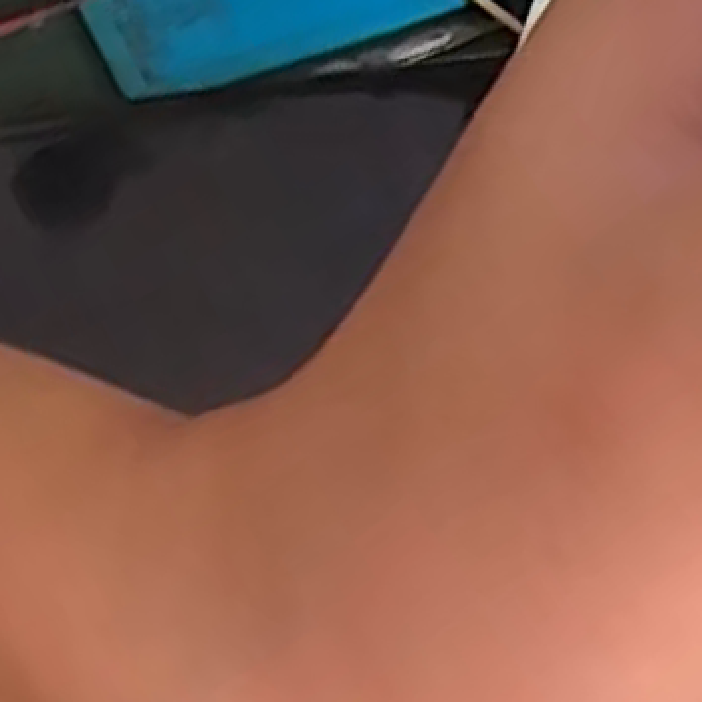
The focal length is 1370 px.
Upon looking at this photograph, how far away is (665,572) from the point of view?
10.1cm

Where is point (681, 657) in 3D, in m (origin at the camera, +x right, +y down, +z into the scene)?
(0.024, 0.022, 0.108)

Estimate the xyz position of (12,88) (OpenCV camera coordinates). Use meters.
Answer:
(-0.069, -0.054, 0.274)

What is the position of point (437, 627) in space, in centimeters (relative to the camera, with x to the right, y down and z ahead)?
(0.6, 2.1, 10.9)

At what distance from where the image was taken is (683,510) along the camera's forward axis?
0.323 feet

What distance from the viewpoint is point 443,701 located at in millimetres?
112

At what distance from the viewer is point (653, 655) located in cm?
10.7

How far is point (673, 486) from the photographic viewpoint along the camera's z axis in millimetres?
98

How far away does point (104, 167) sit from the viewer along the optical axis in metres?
0.276

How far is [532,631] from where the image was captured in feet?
0.348

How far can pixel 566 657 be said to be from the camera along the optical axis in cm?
10.7

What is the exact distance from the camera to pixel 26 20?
272 millimetres
